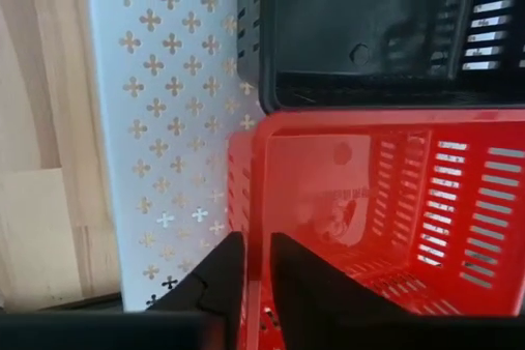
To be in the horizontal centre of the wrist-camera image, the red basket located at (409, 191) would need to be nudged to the left.
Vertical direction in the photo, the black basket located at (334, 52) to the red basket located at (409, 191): down.
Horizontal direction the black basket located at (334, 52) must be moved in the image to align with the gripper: left.
